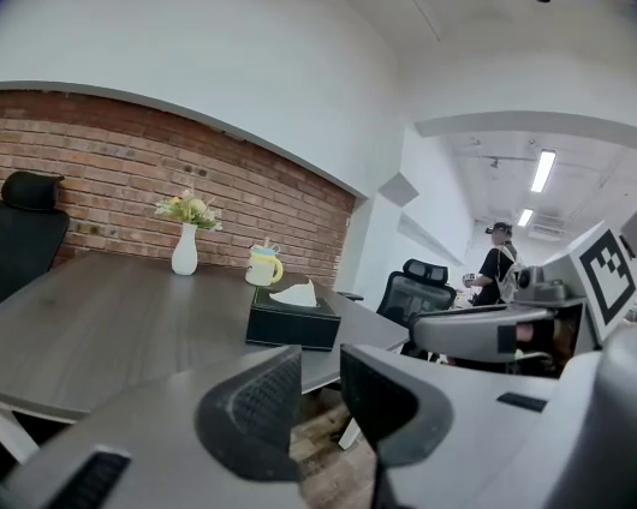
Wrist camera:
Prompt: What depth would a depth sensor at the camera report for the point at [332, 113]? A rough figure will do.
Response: 948 millimeters.

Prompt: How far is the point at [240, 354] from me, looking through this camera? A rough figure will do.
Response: 315 millimeters.

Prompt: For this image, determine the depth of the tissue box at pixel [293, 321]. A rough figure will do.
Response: 375 millimeters.

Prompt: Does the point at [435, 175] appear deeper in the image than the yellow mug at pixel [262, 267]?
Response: Yes.

